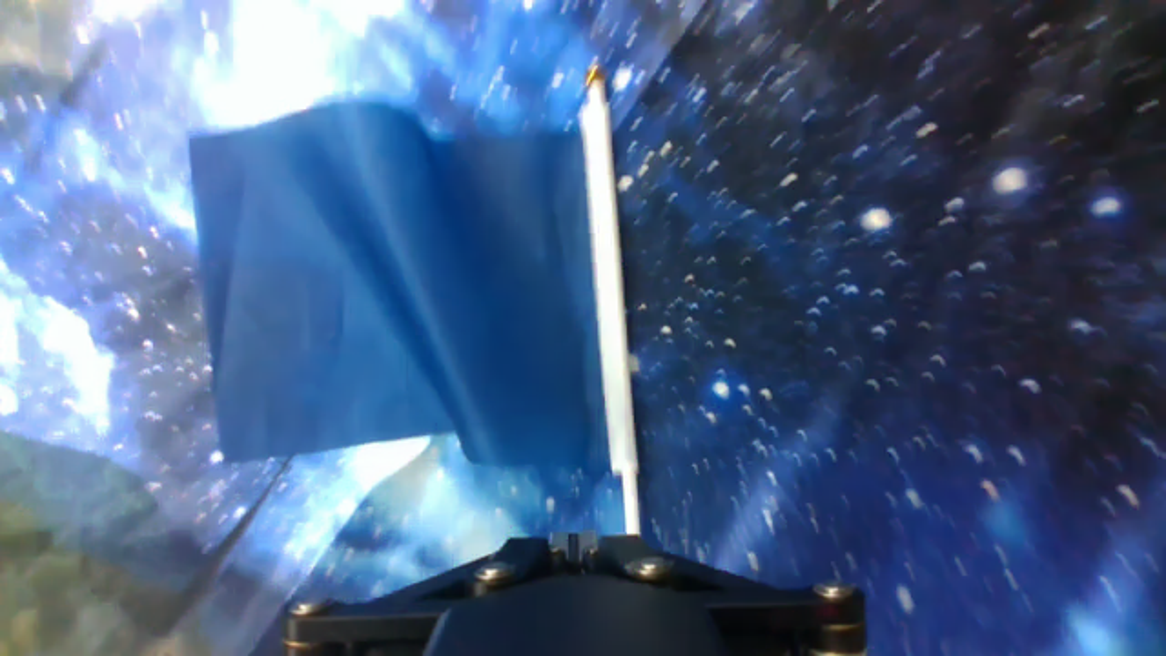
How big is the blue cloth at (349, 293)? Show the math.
Real span ≈ 15.7 cm
Edge pixels: (206, 305), (591, 274)
Apparent span = √((591 - 206)² + (305 - 274)²) = 386 px
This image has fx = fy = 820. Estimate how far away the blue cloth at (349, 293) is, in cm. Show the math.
Distance = focal length · real span / apparent span = 820 · 15.7 / 386 = 33.4 cm
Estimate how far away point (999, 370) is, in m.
0.32
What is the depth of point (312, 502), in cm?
32.9
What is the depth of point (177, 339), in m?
0.34
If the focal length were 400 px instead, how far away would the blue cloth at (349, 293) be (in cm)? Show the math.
Distance = focal length · real span / apparent span = 400 · 15.7 / 386 = 16.3 cm
